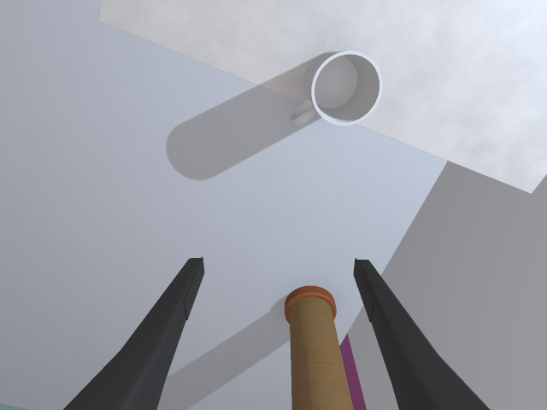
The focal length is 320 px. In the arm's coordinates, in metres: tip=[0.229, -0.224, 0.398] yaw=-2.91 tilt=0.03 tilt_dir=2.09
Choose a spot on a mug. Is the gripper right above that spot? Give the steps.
Mug: at (339, 89)
Going straight down, the gripper lands at: (277, 125)
Offset right in the image ≈ 0.079 m
Offset up in the image ≈ 0.047 m
Image right, in the arm's axes = (cos(yaw), sin(yaw)) = (cos(-2.91), sin(-2.91)) = (-0.973, -0.230)
Image up, in the arm's axes = (-sin(yaw), cos(yaw)) = (0.230, -0.973)
Move = offset right × image right + offset up × image up = 0.079 × (-0.973, -0.230) + 0.047 × (0.230, -0.973) = (-0.066, -0.064) m
New position = tip + move = (0.229, -0.224) + (-0.066, -0.064) = (0.163, -0.288) m
Distance to move = √((-0.066)² + (-0.064)²) = 0.092 m
Lined up (within 0.02 m)? 0.092 ≥ 0.02, so no
